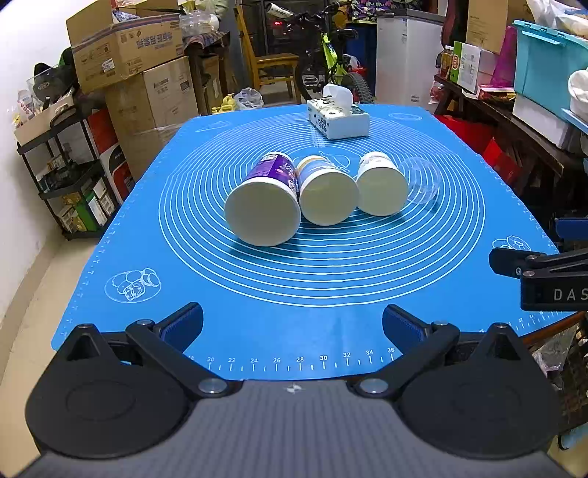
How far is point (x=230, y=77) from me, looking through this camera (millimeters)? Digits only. 1761
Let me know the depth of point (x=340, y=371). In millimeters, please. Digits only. 199
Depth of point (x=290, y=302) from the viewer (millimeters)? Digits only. 251
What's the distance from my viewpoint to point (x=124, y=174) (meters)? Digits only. 1.072
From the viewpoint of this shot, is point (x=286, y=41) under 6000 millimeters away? yes
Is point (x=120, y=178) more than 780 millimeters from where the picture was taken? yes
